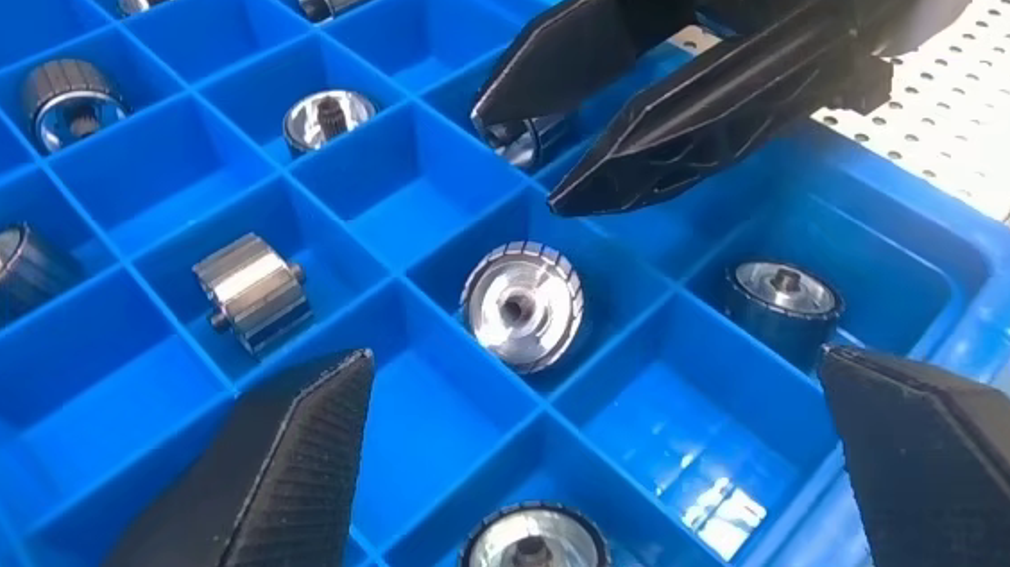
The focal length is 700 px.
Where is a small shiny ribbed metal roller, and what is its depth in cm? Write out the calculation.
Pixel: (253, 287)
Opposite edges: (209, 321), (298, 264)
Apparent size = √((298 - 209)² + (321 - 264)²) = 106 px
Real size ≈ 3.0 cm
Depth = focal length × real size / apparent size = 700 × 3.0 / 106 = 19.8 cm
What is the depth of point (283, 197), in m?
0.218
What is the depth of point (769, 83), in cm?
15.0
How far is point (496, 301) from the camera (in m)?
0.200
